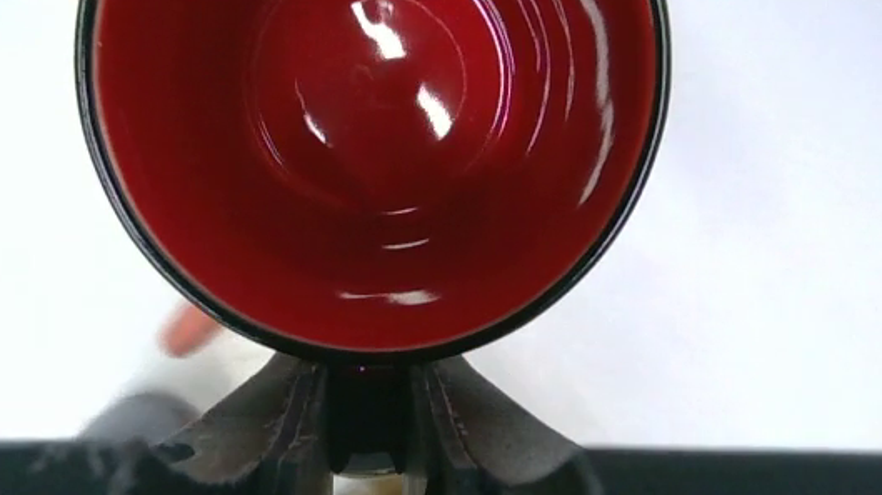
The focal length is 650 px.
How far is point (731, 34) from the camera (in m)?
0.387
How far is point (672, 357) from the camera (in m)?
0.369
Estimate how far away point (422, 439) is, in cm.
7.8
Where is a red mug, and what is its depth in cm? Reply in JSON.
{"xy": [372, 65], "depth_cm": 13.2}
